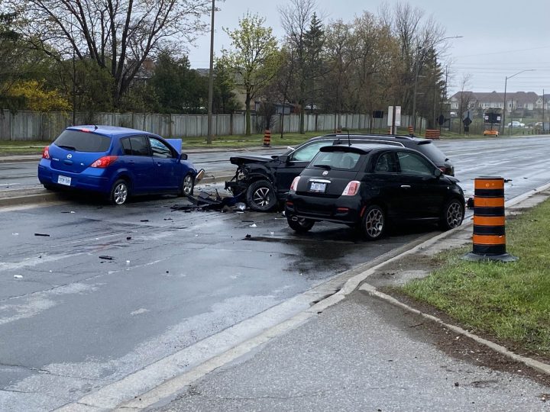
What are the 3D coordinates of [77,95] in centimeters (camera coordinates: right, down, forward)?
(-1282, -716, 4831)

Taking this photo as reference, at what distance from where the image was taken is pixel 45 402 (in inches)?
201

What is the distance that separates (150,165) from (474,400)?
1264cm

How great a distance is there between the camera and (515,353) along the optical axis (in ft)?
19.6

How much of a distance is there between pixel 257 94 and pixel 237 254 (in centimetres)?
6057

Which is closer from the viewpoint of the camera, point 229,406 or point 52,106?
point 229,406

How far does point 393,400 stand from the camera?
509cm

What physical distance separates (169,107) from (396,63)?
27476 millimetres

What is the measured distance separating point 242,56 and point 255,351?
58.7 meters

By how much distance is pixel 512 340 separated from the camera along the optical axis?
628cm

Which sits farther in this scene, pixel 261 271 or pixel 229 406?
pixel 261 271

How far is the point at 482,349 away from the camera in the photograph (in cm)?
617

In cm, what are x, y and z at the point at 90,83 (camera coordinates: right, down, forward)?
(-1196, -795, 4825)

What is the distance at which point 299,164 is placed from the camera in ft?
50.7

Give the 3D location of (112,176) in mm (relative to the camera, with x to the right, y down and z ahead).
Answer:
(-3417, -619, 15672)

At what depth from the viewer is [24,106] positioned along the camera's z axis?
46.1 m

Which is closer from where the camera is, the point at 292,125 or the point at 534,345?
the point at 534,345

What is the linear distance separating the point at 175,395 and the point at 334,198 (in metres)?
7.38

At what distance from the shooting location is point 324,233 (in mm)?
13469

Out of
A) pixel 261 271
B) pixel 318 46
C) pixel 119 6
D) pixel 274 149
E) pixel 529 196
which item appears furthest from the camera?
pixel 318 46

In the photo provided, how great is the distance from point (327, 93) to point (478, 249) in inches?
2661

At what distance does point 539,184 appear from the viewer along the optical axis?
82.2ft

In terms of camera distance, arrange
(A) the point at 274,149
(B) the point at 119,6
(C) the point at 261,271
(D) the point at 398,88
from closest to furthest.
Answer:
(C) the point at 261,271 → (A) the point at 274,149 → (B) the point at 119,6 → (D) the point at 398,88
